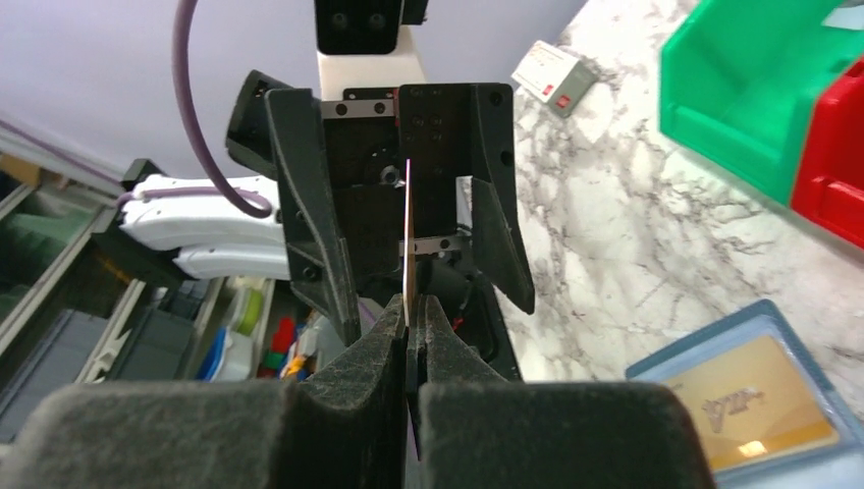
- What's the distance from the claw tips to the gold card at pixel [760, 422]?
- about 20.9 cm
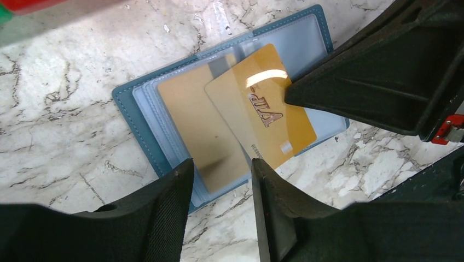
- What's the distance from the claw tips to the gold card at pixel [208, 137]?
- about 2.3 cm
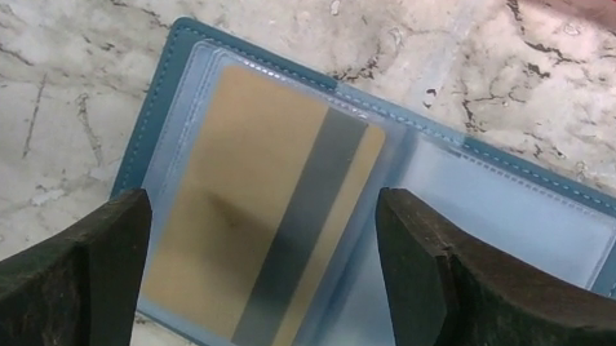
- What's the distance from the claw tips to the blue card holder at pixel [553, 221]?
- about 8.6 cm
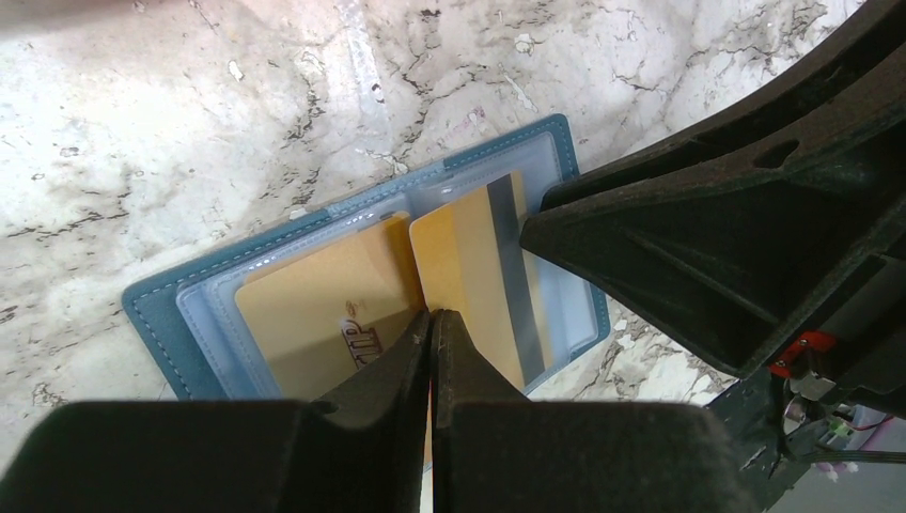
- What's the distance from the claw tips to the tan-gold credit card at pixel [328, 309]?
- about 3.4 cm
